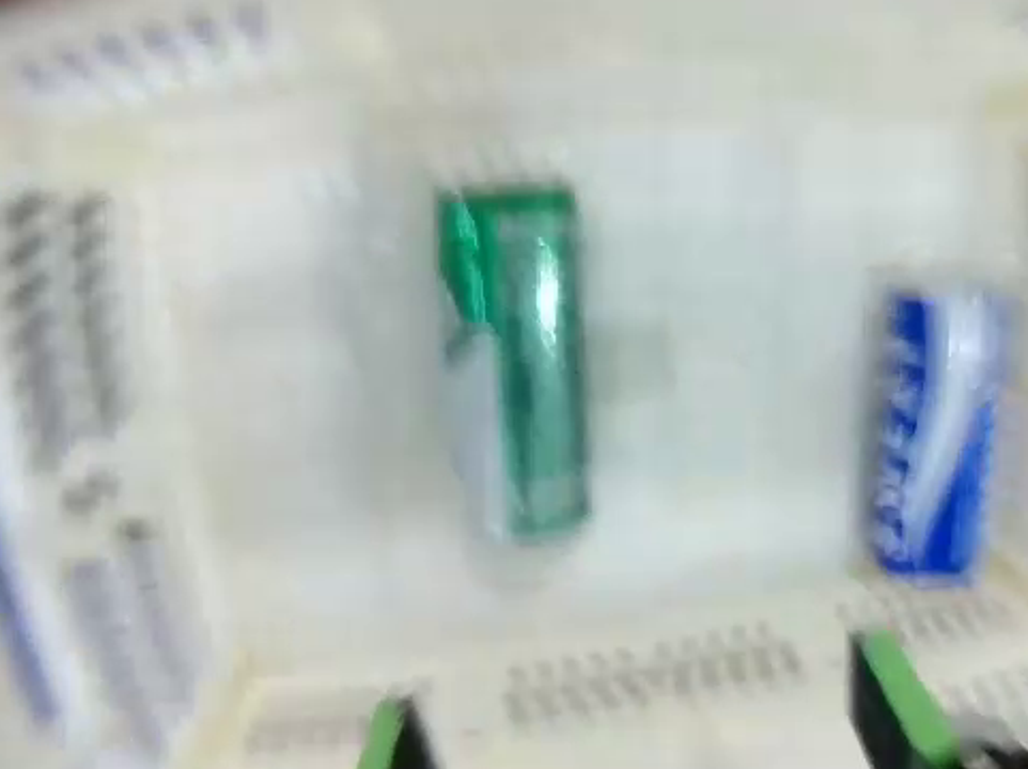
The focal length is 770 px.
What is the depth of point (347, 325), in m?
0.30
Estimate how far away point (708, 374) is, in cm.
32.8
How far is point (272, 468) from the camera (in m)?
0.31
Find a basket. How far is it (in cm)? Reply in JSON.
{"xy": [120, 387], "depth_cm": 23.4}
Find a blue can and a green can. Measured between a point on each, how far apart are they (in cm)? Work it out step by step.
Blue can: pixel (930, 430), depth ≈ 30.5 cm
Green can: pixel (511, 364), depth ≈ 26.6 cm
Offset in the image plane ≈ 17.1 cm
Depth offset = 30.5 - 26.6 = 3.9 cm
Total distance = sqrt(offset in the image plane^2 + depth offset^2) = sqrt(17.1^2 + 3.9^2) = 17.5 cm
